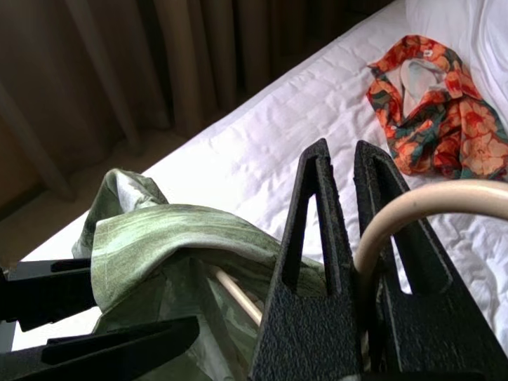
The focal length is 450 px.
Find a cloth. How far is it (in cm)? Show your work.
Pixel: (447, 138)
Endpoints: (386, 138), (480, 95)
Size in the image = √((480 − 386)² + (138 − 95)²) = 103 px
Physical size ≈ 22.4 cm
Depth = focal length × physical size / size in the image = 450 × 22.4 / 103 = 97.9 cm
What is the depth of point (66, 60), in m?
1.632
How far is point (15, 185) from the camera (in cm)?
176.4
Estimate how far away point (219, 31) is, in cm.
169.6
